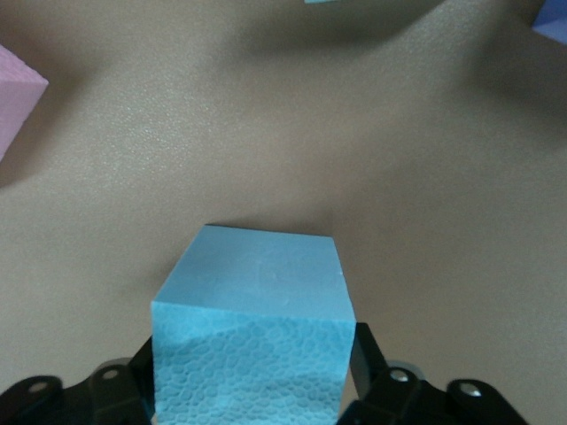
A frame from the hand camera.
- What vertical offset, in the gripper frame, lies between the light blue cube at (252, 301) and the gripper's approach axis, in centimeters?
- up by 4.3 cm
